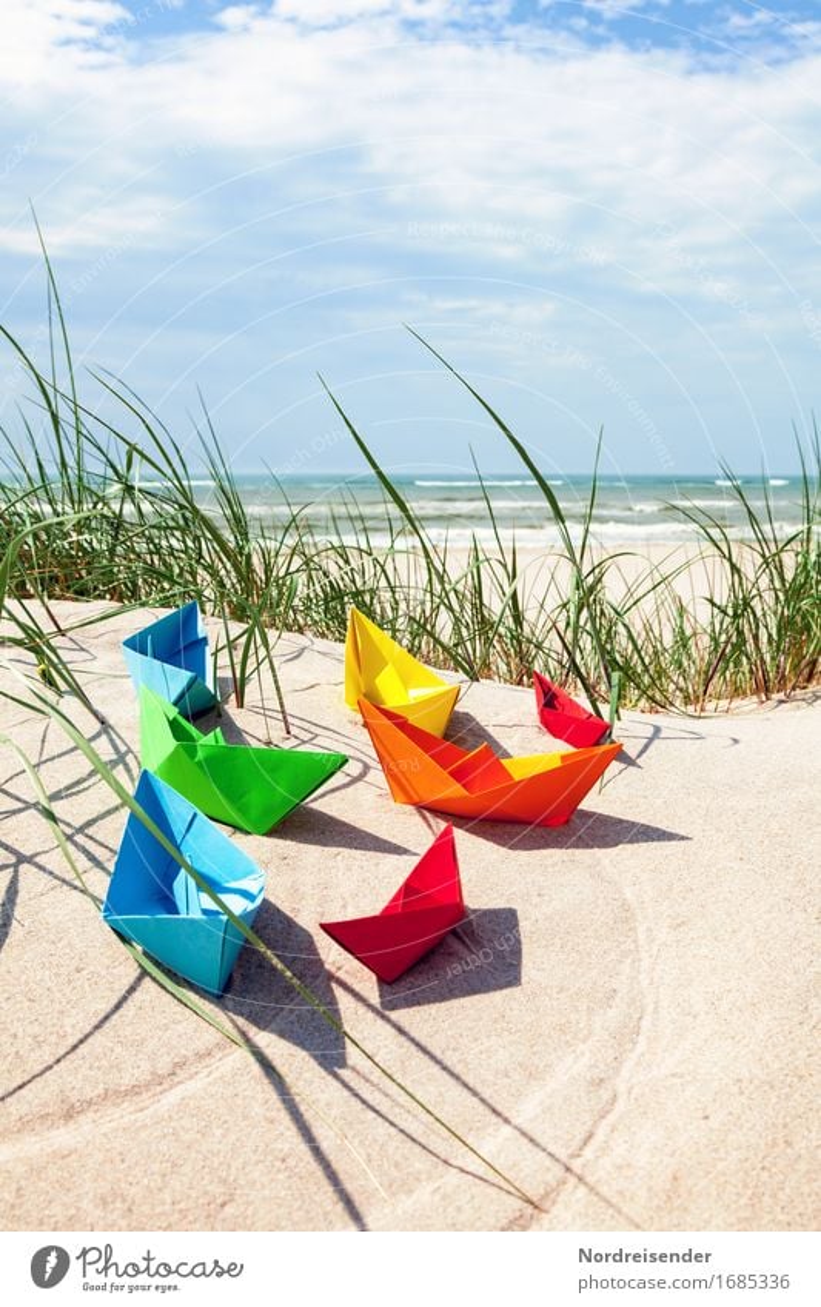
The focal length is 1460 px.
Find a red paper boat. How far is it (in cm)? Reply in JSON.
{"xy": [408, 915], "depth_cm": 99.4}
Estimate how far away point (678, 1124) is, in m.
0.901
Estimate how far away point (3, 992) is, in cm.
99.8
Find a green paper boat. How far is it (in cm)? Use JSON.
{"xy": [228, 768], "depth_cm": 113.5}
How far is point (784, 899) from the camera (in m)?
1.091
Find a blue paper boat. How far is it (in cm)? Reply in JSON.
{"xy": [176, 895], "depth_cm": 103.3}
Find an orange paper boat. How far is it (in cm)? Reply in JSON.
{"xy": [482, 773], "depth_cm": 118.4}
